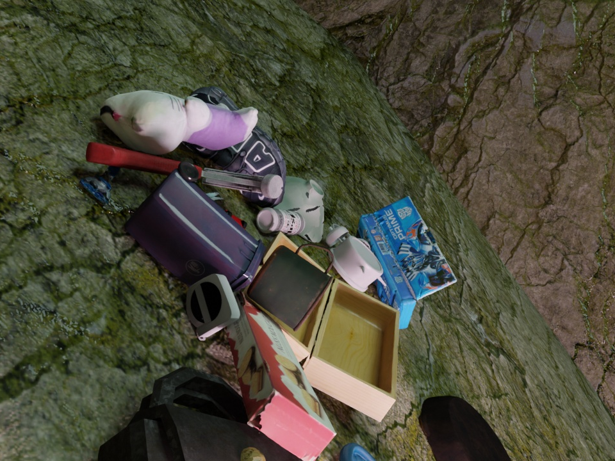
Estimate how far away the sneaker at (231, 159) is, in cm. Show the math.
Edges: (191, 92), (284, 184)
Actual size across the line of sight ≈ 21.9 cm
Apparent size = √((284 - 191)² + (184 - 92)²) = 131 px
Focal length ≈ 590 px
Distance = focal length × actual size / apparent size = 590 × 21.9 / 131 = 98.6 cm
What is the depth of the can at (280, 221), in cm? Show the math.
Edges: (256, 219), (304, 224)
Actual size across the line of sight ≈ 8.5 cm
Apparent size = √((304 - 256)² + (224 - 219)²) = 48 px
Distance = focal length × actual size / apparent size = 590 × 8.5 / 48 = 104.5 cm
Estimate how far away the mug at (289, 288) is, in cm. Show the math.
Edges: (306, 260), (269, 313)
Actual size across the line of sight ≈ 8.4 cm
Apparent size = √((306 - 269)² + (313 - 260)²) = 65 px
Distance = focal length × actual size / apparent size = 590 × 8.4 / 65 = 76.2 cm
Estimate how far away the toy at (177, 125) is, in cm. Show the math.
Edges: (100, 114), (250, 135)
Actual size across the line of sight ≈ 21.9 cm
Apparent size = √((250 - 100)² + (135 - 114)²) = 151 px
Distance = focal length × actual size / apparent size = 590 × 21.9 / 151 = 85.6 cm
